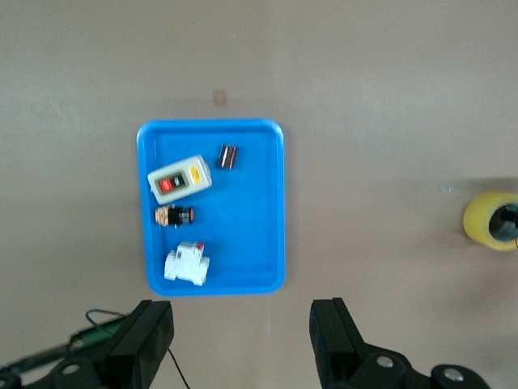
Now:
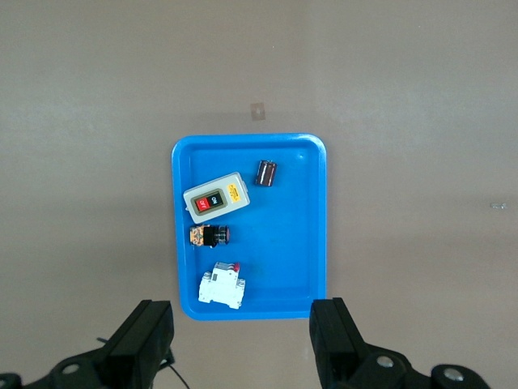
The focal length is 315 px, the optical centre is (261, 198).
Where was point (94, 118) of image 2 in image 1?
[61, 102]
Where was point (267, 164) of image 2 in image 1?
[228, 147]
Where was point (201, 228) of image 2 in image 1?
[166, 209]
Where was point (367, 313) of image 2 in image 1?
[324, 289]
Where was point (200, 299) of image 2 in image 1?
[165, 276]
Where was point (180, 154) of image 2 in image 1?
[144, 137]
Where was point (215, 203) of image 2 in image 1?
[178, 184]
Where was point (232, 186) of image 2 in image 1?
[194, 168]
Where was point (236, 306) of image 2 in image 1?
[200, 283]
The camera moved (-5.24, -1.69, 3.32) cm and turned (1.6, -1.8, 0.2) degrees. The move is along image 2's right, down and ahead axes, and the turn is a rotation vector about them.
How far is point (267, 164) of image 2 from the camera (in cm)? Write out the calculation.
In image 1: (228, 147)
Lens distortion: small
With the camera's turn undone = (228, 147) rotated by (-1.6, 1.8, -0.2) degrees = (238, 156)
Shift in x = 238 - 267 = -29 px
Pixels from centre = 238 - 261 = -23 px
Depth = (focal length × move right - pixels from centre × move ahead) / shift = (315 × (-5.24) - (-23) × 3.32) / (-29) = (-1650.6 - (-76.36)) / (-29) = -1574.24 / (-29) = 54.3 cm
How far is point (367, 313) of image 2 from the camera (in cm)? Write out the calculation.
In image 1: (324, 289)
Lens distortion: small
With the camera's turn undone = (324, 289) rotated by (-1.6, 1.8, -0.2) degrees = (335, 299)
Shift in x = 335 - 367 = -32 px
Pixels from centre = 335 - 261 = 74 px
Depth = (focal length × move right - pixels from centre × move ahead) / shift = (315 × (-5.24) - 74 × 3.32) / (-32) = (-1650.6 - 245.68) / (-32) = -1896.28 / (-32) = 59.3 cm
